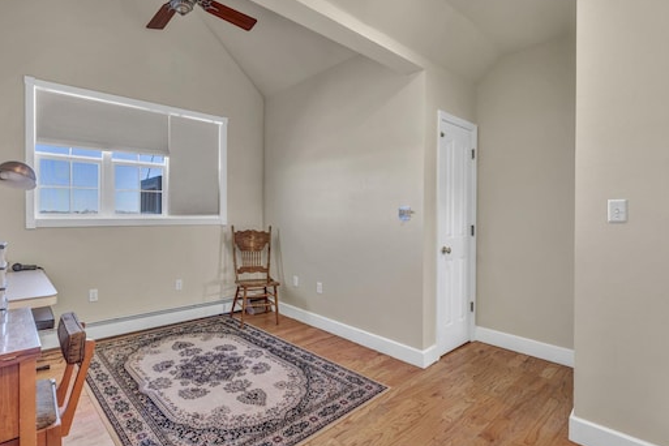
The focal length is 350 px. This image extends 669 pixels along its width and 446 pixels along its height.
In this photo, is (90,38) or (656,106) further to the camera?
(90,38)

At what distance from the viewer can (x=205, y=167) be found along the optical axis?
13.3 ft

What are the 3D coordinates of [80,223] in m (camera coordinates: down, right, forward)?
(0.01, -2.41, 3.16)

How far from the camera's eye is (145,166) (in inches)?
144

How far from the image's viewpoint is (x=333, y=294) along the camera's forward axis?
370 centimetres

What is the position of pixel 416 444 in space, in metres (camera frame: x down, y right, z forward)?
(1.21, 0.44, 2.01)

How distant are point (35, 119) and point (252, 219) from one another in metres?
2.41

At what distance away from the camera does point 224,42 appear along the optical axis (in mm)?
3978

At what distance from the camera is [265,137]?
14.9 feet

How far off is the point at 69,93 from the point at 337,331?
3430mm

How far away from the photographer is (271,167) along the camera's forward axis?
14.6 feet

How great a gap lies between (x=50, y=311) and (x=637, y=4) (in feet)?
13.8

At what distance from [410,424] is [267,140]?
3506 millimetres

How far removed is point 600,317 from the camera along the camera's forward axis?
1993 mm

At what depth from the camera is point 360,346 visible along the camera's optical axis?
133 inches

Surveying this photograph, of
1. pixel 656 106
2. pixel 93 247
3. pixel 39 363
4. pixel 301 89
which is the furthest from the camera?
pixel 301 89

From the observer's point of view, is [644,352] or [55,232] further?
[55,232]

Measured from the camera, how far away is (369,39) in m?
2.37

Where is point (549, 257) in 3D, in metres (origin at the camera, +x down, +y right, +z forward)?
(0.29, 1.81, 3.17)

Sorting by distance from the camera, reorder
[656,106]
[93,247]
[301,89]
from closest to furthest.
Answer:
1. [656,106]
2. [93,247]
3. [301,89]

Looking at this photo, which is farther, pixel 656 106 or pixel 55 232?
pixel 55 232

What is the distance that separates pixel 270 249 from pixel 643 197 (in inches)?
138

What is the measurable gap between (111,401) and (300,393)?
1257mm
